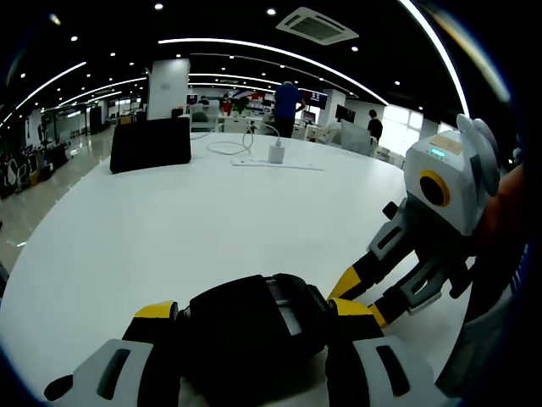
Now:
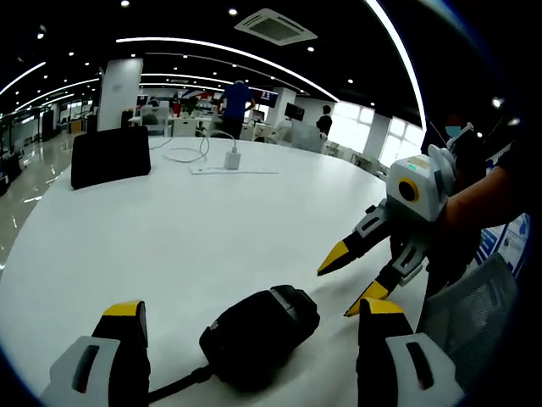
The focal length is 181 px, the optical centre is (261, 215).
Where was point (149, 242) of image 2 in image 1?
[173, 222]
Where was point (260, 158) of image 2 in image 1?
[306, 155]
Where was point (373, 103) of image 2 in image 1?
[421, 107]
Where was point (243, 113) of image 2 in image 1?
[294, 113]
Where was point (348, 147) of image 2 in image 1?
[399, 154]
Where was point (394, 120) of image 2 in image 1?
[442, 126]
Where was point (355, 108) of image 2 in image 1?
[404, 112]
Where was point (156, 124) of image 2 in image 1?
[206, 121]
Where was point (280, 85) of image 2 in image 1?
[329, 86]
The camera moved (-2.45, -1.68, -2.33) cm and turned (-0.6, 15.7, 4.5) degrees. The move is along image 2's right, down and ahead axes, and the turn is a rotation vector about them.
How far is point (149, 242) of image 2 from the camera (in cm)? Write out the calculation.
In image 1: (173, 222)
Lens distortion: too large to triangulate
Estimated depth ≈ 21.5 cm
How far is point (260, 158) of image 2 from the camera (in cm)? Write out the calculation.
In image 1: (306, 155)
Lens distortion: small
With the camera's turn undone = (306, 155) rotated by (0.6, -15.7, -4.5) degrees = (251, 153)
Disparity in x = 251 - 260 = -9 px, too small to triangulate
Estimated depth ≈ 75.2 cm
